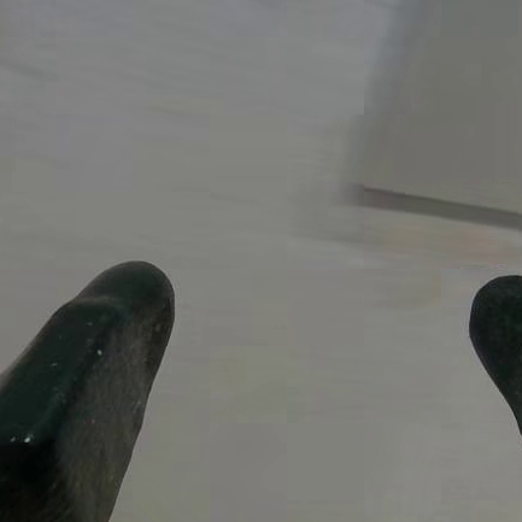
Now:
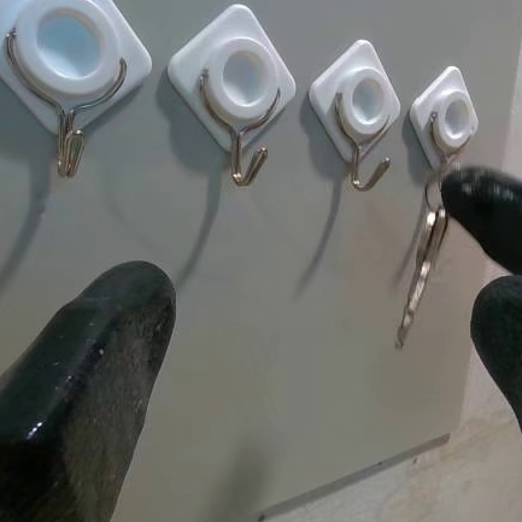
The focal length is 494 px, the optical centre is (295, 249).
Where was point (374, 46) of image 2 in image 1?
out of view
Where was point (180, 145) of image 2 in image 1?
out of view
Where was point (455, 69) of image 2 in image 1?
out of view
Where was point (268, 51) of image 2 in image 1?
out of view
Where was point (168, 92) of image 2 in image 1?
out of view
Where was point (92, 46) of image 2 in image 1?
out of view
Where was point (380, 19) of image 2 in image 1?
out of view
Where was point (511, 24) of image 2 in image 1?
out of view
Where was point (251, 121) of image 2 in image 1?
out of view
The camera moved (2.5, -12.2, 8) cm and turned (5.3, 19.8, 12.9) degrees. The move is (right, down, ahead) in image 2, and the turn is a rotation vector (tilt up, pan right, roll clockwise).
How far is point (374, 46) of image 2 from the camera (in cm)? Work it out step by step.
Match in image 1: out of view, so can't triangulate
Estimated depth ≈ 22.5 cm
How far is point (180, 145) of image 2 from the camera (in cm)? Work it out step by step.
Match in image 1: out of view, so can't triangulate
Estimated depth ≈ 18.3 cm
